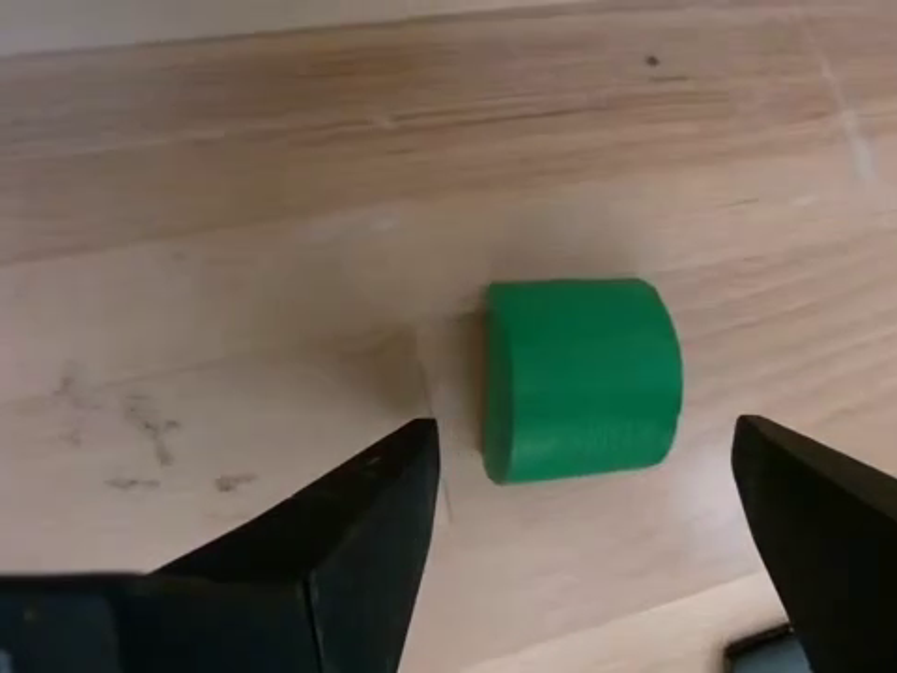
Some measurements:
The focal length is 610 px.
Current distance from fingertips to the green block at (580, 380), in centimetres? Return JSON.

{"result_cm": 1.7}

